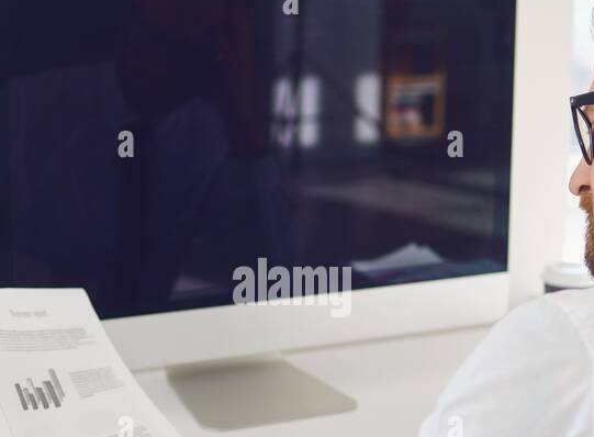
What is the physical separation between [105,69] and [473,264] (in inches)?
23.3

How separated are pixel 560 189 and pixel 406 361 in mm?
473

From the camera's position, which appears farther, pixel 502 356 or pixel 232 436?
pixel 232 436

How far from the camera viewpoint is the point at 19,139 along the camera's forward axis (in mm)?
1508

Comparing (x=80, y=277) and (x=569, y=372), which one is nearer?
(x=569, y=372)

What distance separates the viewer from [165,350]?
1.63 metres

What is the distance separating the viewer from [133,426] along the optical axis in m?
1.39

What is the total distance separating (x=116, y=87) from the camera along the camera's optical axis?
156 centimetres

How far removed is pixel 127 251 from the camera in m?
1.59

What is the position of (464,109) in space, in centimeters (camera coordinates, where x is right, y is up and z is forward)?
(23, 15, 179)

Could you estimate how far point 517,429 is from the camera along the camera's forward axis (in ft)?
2.82

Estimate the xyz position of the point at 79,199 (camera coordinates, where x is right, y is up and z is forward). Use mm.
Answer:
(-255, 22, 1554)

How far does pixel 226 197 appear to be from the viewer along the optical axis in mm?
1648

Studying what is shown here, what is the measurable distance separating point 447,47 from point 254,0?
29cm

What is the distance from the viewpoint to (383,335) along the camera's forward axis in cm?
178

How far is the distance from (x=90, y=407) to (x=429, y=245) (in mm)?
612

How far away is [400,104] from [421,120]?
4 cm

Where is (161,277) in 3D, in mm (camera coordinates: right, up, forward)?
(-166, -72, 1619)

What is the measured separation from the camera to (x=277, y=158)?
167 cm

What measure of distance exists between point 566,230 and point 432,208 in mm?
604

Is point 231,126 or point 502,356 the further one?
point 231,126
